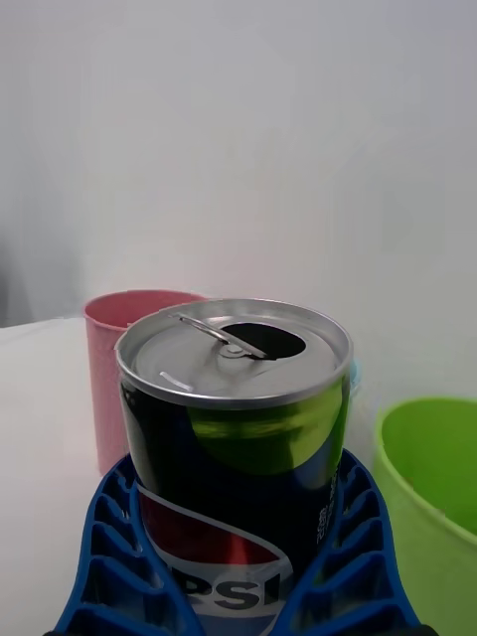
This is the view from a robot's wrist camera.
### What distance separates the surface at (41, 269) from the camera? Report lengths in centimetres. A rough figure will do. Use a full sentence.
From where the picture was taken, the surface at (41, 269) is about 122 cm away.

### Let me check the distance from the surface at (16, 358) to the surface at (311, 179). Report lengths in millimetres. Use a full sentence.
distance from the surface at (16, 358) to the surface at (311, 179) is roughly 687 mm

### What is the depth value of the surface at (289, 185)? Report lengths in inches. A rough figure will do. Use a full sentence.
Looking through the camera, the surface at (289, 185) is about 21 in away.

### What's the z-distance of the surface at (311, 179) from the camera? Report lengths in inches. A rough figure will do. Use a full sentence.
From the lens, the surface at (311, 179) is about 20 in away.

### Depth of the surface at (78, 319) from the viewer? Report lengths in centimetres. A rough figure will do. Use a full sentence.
In camera coordinates, the surface at (78, 319) has a depth of 106 cm.

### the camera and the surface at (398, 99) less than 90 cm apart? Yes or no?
Yes.

